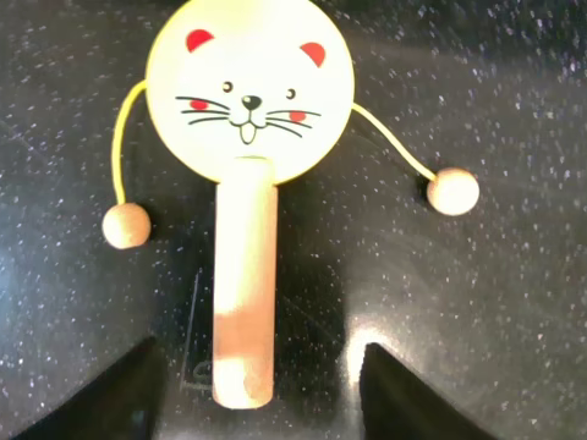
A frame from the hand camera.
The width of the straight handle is 1.3 cm.
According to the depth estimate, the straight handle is 8.5 cm from the camera.
